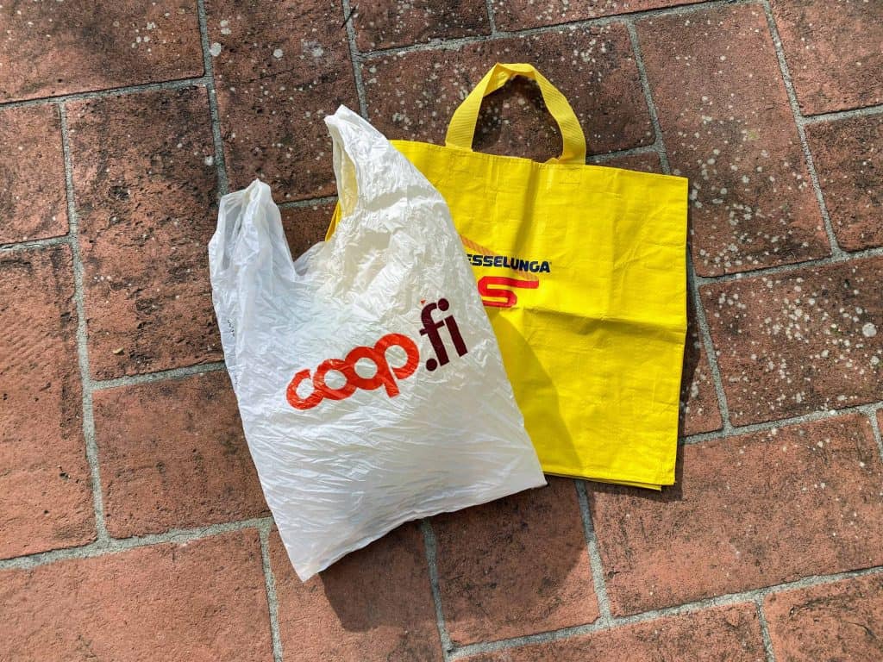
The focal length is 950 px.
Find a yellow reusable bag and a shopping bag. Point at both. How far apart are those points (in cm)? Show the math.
Yellow reusable bag: pixel (576, 290), depth ≈ 103.4 cm
Shopping bag: pixel (364, 358), depth ≈ 92.6 cm
Difference across the image ≈ 23.2 cm
Depth difference = 103.4 - 92.6 = 10.8 cm
Straight-line distance = sqrt(difference across the image^2 + depth difference^2) = sqrt(23.2^2 + 10.8^2) = 25.6 cm
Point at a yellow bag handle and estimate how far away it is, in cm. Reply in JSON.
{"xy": [550, 98], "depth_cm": 105.0}
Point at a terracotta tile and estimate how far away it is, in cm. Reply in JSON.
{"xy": [518, 103], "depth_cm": 109.1}
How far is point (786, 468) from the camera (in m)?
1.06
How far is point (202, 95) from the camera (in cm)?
108.0
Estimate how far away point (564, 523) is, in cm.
105.2
